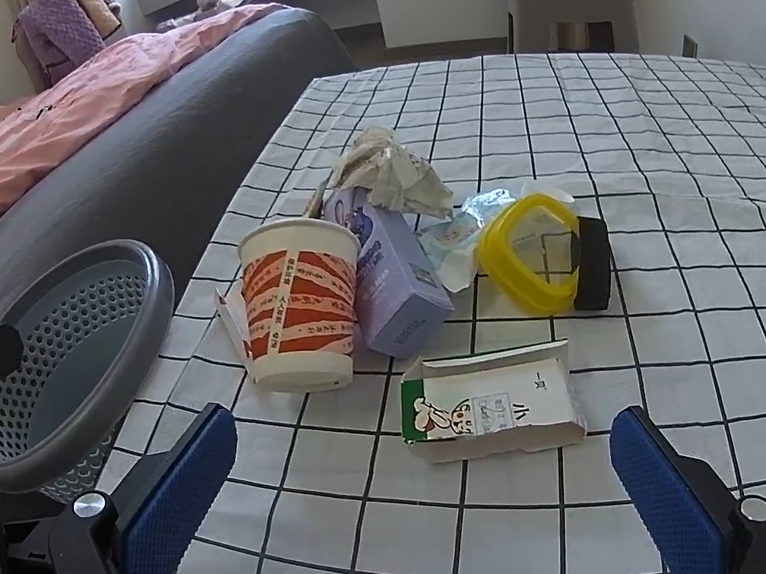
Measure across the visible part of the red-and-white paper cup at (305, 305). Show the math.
Real size ≈ 5.9 cm
Edges: (245, 305), (354, 305)
Size in the image = 354 − 245 = 109 px
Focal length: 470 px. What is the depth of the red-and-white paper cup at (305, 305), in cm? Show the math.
Depth = focal length × real size / size in the image = 470 × 5.9 / 109 = 25.4 cm
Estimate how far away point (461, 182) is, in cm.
39.5
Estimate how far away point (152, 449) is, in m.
0.233
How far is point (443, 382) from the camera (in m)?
0.225
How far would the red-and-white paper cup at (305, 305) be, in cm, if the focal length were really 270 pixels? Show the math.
Depth = focal length × real size / size in the image = 270 × 5.9 / 109 = 14.6 cm
